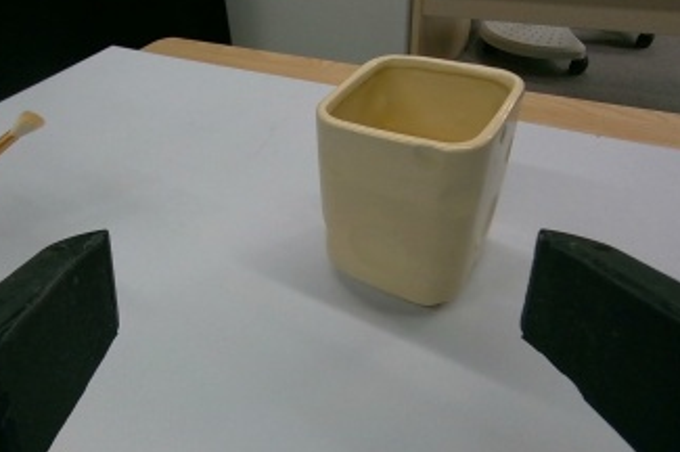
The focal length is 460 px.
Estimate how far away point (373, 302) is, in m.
0.26
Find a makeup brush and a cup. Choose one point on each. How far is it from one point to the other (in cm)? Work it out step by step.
Makeup brush: pixel (30, 120), depth ≈ 26.5 cm
Cup: pixel (417, 116), depth ≈ 26.5 cm
Offset across the image ≈ 22.6 cm
Depth offset = 26.5 − 26.5 = 0.0 cm
Straight-line distance = √(offset across the image² + depth offset²) = √(22.6² + 0.0²) = 22.6 cm
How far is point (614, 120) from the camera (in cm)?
39.6
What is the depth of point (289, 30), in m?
1.64
